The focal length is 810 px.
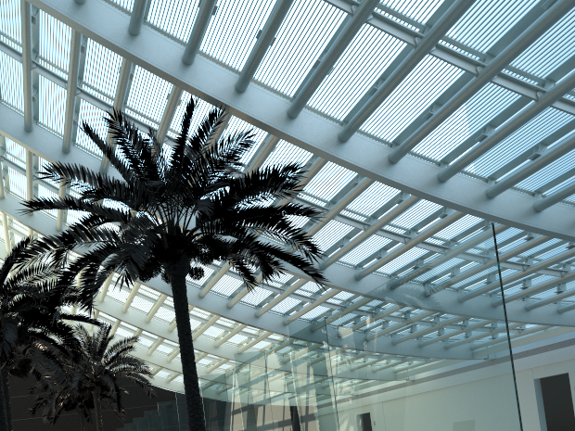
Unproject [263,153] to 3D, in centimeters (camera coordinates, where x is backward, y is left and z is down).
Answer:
(-1581, 45, -111)

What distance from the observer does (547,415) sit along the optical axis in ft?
106

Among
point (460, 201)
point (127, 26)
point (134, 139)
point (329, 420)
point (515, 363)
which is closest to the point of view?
point (329, 420)

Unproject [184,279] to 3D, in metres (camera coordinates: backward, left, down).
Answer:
(-13.53, 1.71, 1.03)

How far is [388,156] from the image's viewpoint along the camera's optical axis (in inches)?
580

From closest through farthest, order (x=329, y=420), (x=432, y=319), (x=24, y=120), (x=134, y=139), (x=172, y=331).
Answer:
(x=432, y=319) < (x=329, y=420) < (x=134, y=139) < (x=24, y=120) < (x=172, y=331)

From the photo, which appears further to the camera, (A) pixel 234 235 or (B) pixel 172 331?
(B) pixel 172 331

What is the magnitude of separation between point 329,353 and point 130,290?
18815 mm

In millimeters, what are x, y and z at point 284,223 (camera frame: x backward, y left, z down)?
(-14038, 56, 149)

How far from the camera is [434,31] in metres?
11.5

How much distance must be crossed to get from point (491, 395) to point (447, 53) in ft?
20.8

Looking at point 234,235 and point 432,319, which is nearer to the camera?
point 432,319

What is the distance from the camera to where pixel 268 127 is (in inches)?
563

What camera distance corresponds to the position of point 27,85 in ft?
56.5

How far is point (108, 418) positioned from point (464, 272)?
37198mm

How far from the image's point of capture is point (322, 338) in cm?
1034

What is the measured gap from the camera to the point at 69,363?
2980 centimetres

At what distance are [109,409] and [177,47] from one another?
31153 millimetres

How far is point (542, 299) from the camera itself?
21.2 metres

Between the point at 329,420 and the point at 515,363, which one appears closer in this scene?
the point at 329,420

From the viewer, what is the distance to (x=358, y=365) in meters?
9.45

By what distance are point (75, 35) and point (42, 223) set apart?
442 inches

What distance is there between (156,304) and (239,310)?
12.8ft
